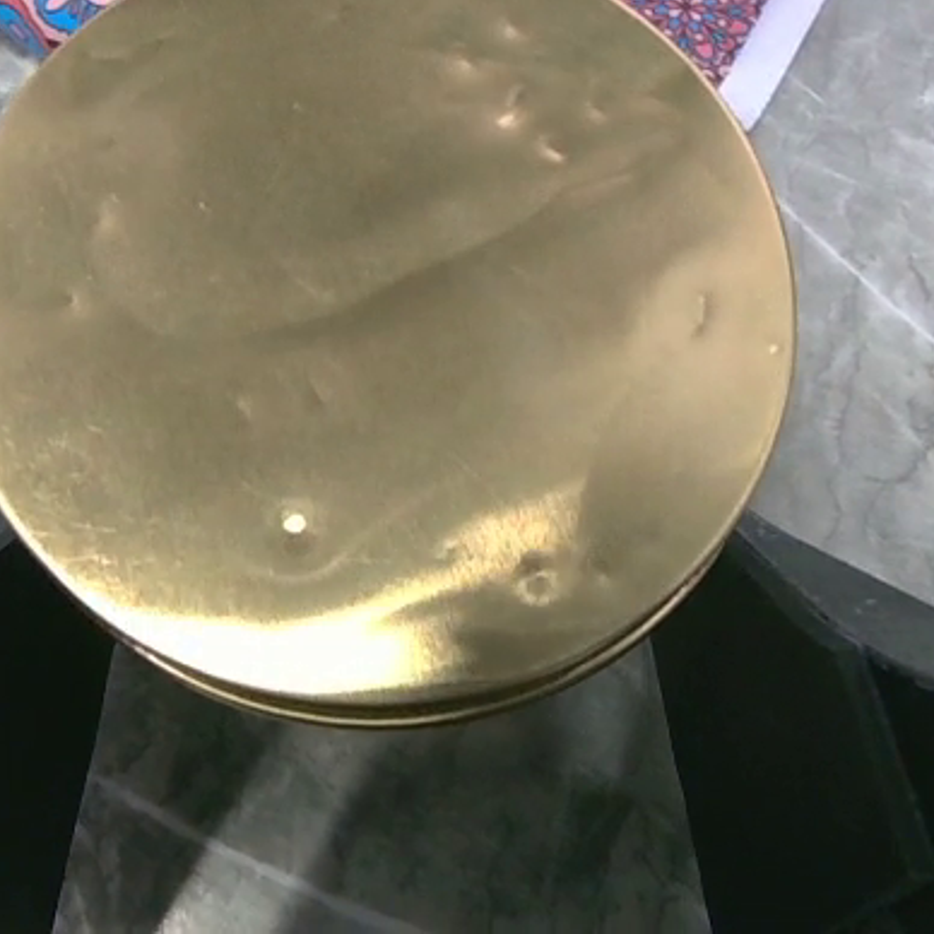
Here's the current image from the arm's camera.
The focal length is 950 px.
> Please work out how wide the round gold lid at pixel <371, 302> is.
Approximately 3.2 inches.
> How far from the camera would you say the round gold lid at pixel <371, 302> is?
Approximately 3.5 inches.
